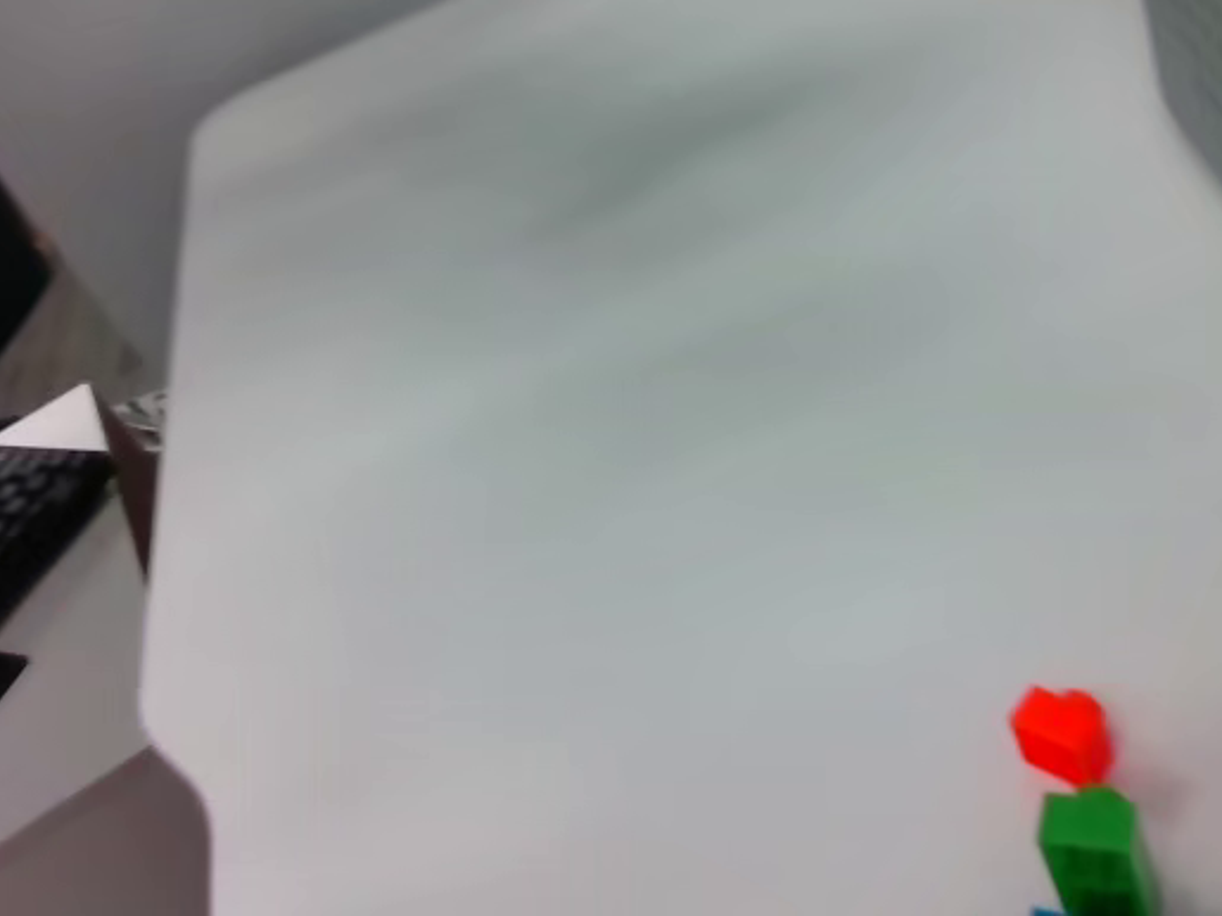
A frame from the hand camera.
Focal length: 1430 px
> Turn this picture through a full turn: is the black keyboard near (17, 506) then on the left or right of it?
Left
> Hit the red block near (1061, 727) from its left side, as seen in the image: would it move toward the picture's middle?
No
